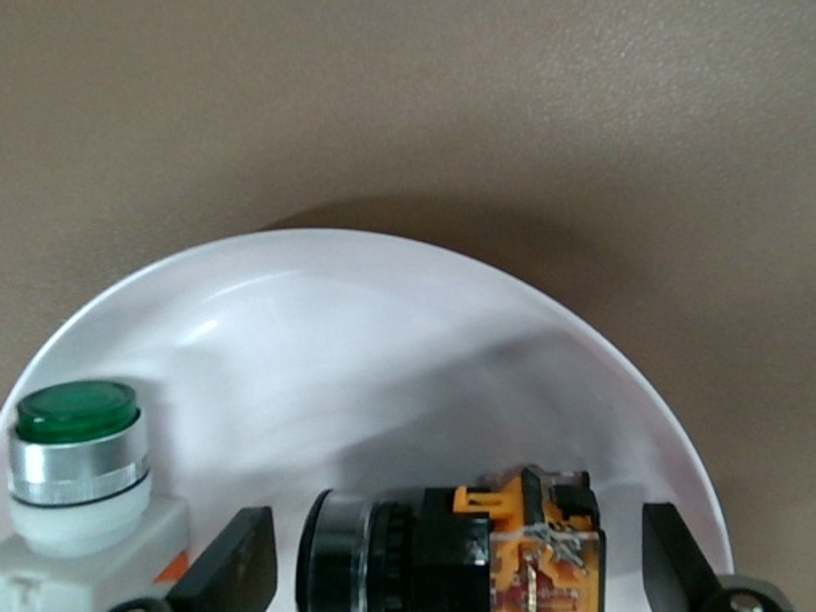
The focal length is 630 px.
Would you say the orange switch located at column 464, row 577 is less than 0.6 inches from the gripper's fingertips? Answer yes or no.
=> no
I need to center on the green-and-white component located at column 78, row 456. Shift left or right? Use a full sentence.
=> Compared with the jaws, the green-and-white component located at column 78, row 456 is off to the left.
What is the vertical displacement of the green-and-white component located at column 78, row 456 from the gripper axis in the gripper frame? Use a full sentence.
=> Measured in the wrist cam image, the green-and-white component located at column 78, row 456's vertical distance from the end effector's aim line is 1.0 inches up.
distance from camera to the green-and-white component located at column 78, row 456? Use a full sentence.
=> Along the camera's viewing axis, the green-and-white component located at column 78, row 456 is 5.3 inches out.
